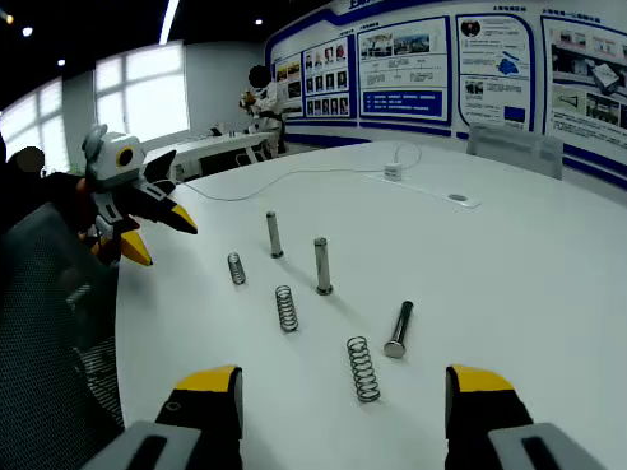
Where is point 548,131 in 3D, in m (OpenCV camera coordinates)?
(1.625, -0.765, 1.255)

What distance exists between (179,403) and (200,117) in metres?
4.708

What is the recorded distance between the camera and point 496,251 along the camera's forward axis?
300 millimetres

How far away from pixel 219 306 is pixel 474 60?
7.643 ft

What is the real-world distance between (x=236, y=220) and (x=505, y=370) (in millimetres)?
436

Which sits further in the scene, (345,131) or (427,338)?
(345,131)

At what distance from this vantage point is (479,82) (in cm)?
156.5

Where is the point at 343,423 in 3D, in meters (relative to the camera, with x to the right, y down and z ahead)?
(0.016, 0.121, 0.142)

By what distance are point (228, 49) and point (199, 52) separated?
525 mm

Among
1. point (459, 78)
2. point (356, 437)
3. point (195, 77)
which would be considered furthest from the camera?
point (195, 77)

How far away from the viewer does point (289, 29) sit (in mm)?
3277

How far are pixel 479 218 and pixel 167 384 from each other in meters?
0.480

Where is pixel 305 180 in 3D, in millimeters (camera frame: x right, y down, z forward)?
(-22, -134, 652)

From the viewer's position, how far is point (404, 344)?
0.642ft

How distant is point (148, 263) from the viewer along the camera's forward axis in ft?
0.814

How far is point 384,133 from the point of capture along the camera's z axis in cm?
264.2

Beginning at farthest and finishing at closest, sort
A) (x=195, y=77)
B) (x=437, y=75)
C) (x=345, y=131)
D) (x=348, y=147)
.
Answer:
(x=195, y=77), (x=345, y=131), (x=437, y=75), (x=348, y=147)

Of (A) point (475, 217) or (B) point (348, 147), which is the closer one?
(A) point (475, 217)

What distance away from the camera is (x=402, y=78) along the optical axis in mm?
2171

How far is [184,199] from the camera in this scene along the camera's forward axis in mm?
633

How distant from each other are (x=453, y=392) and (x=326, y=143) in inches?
144.65

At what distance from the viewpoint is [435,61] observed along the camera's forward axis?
180.6 cm

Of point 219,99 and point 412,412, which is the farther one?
point 219,99
